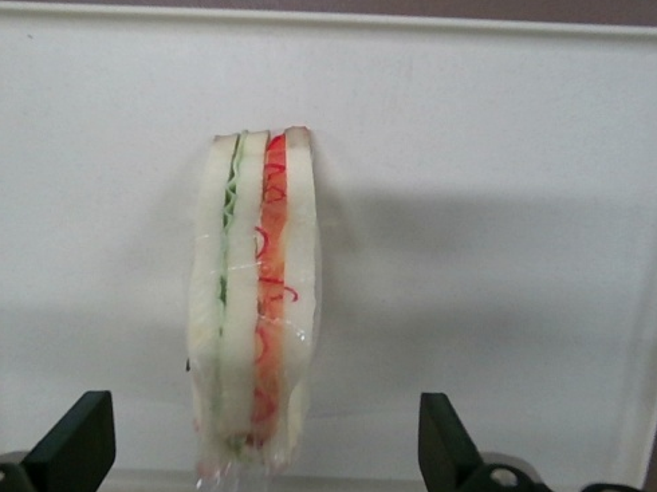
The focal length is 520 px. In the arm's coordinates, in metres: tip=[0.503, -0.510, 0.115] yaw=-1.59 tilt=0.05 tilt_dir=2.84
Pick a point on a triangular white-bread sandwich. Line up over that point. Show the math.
Triangular white-bread sandwich: at (255, 306)
Where the gripper would land: (275, 367)
Gap right in the image ≈ -0.009 m
Gap up in the image ≈ 0.017 m
Image right, in the arm's axes = (cos(yaw), sin(yaw)) = (cos(-1.59), sin(-1.59)) = (-0.019, -1.000)
Image up, in the arm's axes = (-sin(yaw), cos(yaw)) = (1.000, -0.019)
Move = gap right × image right + gap up × image up = -0.009 × (-0.019, -1.000) + 0.017 × (1.000, -0.019) = (0.017, 0.009) m
Target = tip + move = (0.503, -0.510) + (0.017, 0.009) = (0.520, -0.501) m
Distance to move = √(0.017² + 0.009²) = 0.019 m
Lined up already (within 0.02 m)? 0.019 < 0.02, so yes
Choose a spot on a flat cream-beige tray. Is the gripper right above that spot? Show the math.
Flat cream-beige tray: at (522, 172)
Where the gripper would land: (275, 367)
Gap right in the image ≈ 0.116 m
Gap up in the image ≈ 0.060 m
Image right, in the arm's axes = (cos(yaw), sin(yaw)) = (cos(-1.59), sin(-1.59)) = (-0.019, -1.000)
Image up, in the arm's axes = (-sin(yaw), cos(yaw)) = (1.000, -0.019)
Move = gap right × image right + gap up × image up = 0.116 × (-0.019, -1.000) + 0.060 × (1.000, -0.019) = (0.058, -0.117) m
Target = tip + move = (0.503, -0.510) + (0.058, -0.117) = (0.561, -0.627) m
Distance to move = √(0.058² + (-0.117)²) = 0.131 m
Lined up (within 0.02 m)? 0.131 ≥ 0.02, so no
